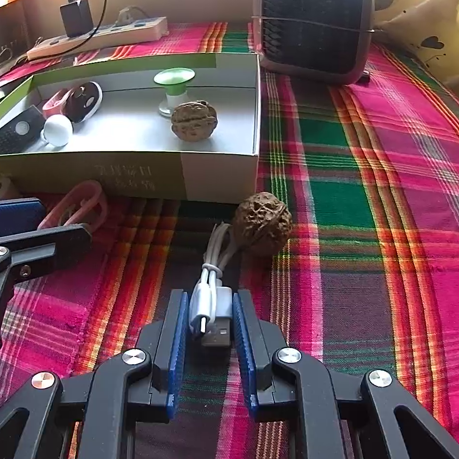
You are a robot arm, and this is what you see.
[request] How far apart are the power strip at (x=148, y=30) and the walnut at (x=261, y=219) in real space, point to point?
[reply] That's roughly 15.5 inches.
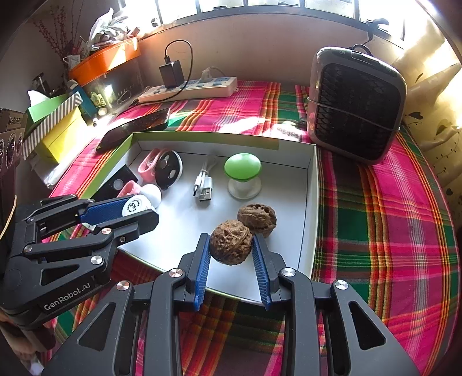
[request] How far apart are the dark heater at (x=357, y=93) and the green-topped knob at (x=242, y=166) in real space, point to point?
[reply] That's roughly 5.7 inches.
